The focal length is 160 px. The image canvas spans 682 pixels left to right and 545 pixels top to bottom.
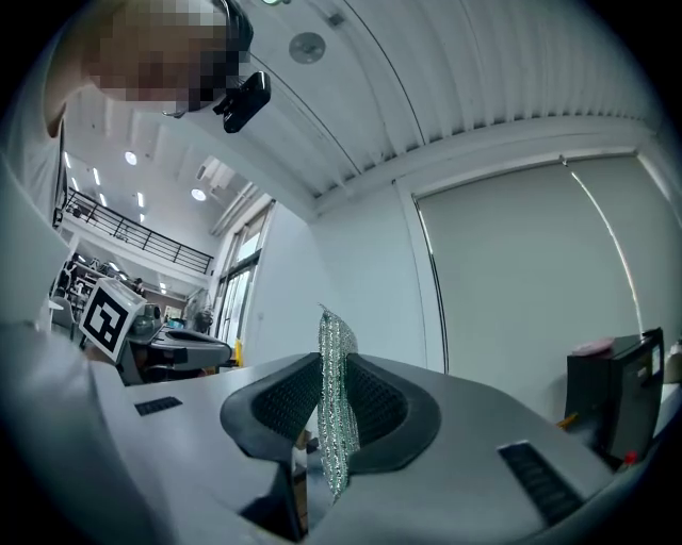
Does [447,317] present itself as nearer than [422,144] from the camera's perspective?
Yes

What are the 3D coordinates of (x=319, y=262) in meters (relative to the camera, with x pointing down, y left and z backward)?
(-0.097, 0.207, -1.643)

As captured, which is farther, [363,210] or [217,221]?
[217,221]

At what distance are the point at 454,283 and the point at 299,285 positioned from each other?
56.19 inches

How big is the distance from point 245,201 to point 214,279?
2.555 meters

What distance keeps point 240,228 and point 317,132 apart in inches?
190.96

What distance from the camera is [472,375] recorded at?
2.443ft

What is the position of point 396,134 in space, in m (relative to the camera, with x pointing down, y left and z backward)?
(-1.231, -0.516, -1.143)

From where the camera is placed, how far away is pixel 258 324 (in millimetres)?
1946

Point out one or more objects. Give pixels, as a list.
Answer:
- roller blind [522,266]
- railed mezzanine [128,224]
- silvery mesh scrubber sheet [337,373]

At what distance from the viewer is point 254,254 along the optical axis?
3244mm

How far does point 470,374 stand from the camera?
29.70 inches

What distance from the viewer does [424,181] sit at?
1269 millimetres

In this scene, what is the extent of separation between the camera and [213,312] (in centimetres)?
378.8

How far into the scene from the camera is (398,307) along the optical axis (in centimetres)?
105.0

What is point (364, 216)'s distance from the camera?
1495 millimetres

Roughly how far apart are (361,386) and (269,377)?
5.4 centimetres

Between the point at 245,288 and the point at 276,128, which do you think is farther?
the point at 245,288
